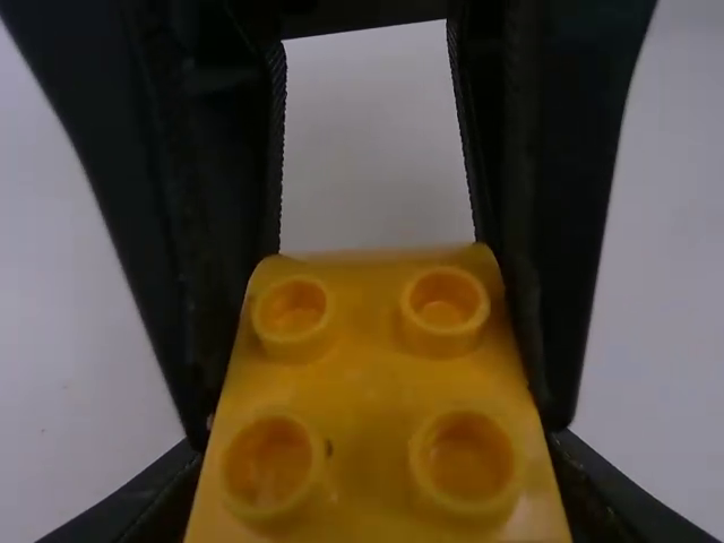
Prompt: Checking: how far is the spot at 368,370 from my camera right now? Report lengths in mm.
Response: 53 millimeters

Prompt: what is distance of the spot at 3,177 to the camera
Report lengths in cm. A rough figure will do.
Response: 16 centimeters

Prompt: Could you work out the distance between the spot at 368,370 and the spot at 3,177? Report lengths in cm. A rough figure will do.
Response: 18 centimeters

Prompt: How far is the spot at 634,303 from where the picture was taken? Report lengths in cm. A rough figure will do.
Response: 13 centimeters

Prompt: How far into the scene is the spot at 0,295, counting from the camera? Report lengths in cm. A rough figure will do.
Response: 13 centimeters

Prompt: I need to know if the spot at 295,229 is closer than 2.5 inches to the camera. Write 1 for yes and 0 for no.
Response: 0

